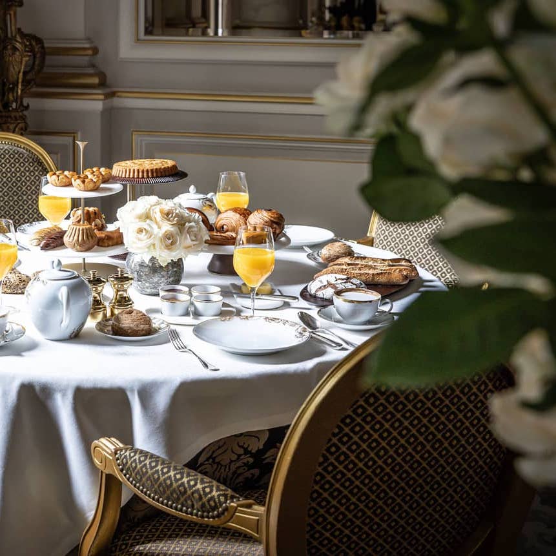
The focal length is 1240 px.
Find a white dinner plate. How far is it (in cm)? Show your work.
Location: (252, 334)
Edge pixels: (193, 332), (309, 336)
Apparent span = √((309 - 193)² + (336 - 332)²) = 116 px
Actual span ≈ 25.5 cm
Distance from the camera = focal length × actual span / apparent span = 1240 × 25.5 / 116 = 272.6 cm
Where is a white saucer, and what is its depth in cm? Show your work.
Location: (188, 318)
Edge pixels: (151, 318), (235, 313)
Apparent span = √((235 - 151)² + (318 - 313)²) = 84 px
Actual span ≈ 19.4 cm
Distance from the camera = focal length × actual span / apparent span = 1240 × 19.4 / 84 = 286.4 cm
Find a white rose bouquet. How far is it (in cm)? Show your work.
Location: (161, 229)
Edge pixels: (117, 217), (204, 241)
Apparent span = √((204 - 117)² + (241 - 217)²) = 90 px
Actual span ≈ 21.1 cm
Distance from the camera = focal length × actual span / apparent span = 1240 × 21.1 / 90 = 290.7 cm
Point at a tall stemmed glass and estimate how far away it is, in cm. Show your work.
Location: (254, 257)
Edge pixels: (252, 315), (255, 226)
Apparent span = √((255 - 252)² + (315 - 226)²) = 89 px
Actual span ≈ 21.0 cm
Distance from the camera = focal length × actual span / apparent span = 1240 × 21.0 / 89 = 292.6 cm
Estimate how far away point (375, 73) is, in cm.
130.9
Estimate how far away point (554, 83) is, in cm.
126.0
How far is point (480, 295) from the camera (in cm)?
131.8
